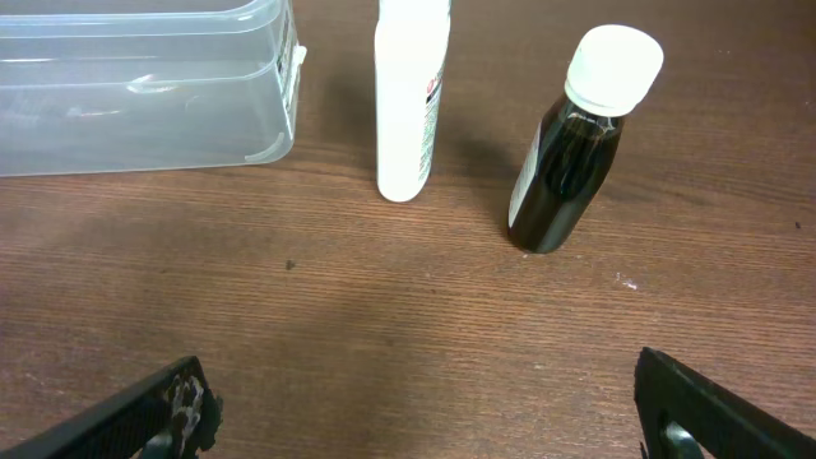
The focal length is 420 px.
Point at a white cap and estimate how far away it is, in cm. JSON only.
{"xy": [616, 63], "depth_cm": 14.9}
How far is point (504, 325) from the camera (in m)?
0.208
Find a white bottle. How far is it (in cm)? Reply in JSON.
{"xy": [412, 134], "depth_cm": 20.3}
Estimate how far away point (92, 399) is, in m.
0.182
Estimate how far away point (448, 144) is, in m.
0.278
